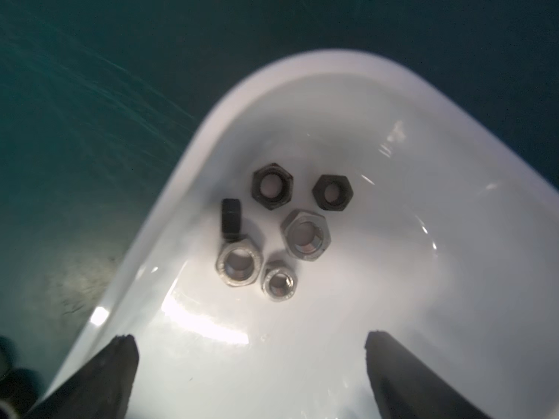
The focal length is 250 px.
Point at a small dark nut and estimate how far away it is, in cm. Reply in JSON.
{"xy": [231, 220], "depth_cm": 13.1}
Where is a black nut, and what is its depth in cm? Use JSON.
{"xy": [278, 199], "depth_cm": 13.2}
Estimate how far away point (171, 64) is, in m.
0.130
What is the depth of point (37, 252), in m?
0.140
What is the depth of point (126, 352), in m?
0.088
